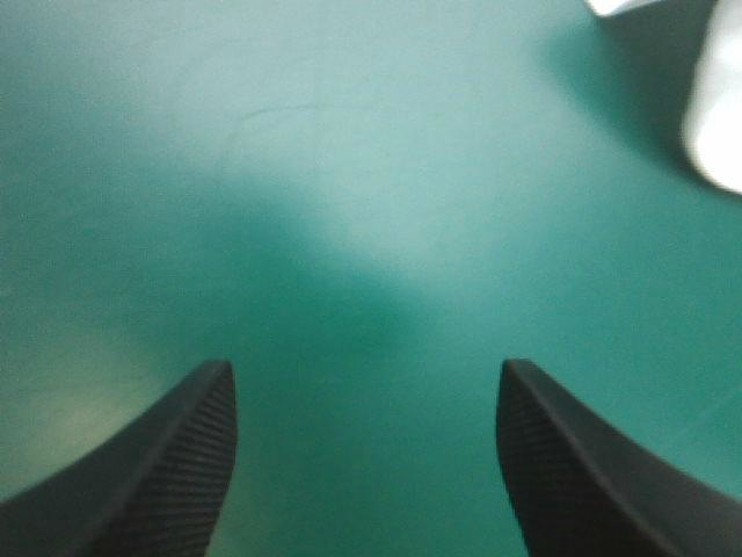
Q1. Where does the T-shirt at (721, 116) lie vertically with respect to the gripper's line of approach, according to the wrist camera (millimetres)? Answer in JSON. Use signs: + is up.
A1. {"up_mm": 45}

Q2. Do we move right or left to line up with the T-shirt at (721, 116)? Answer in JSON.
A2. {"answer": "right"}

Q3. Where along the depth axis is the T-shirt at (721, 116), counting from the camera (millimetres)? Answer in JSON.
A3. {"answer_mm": 193}

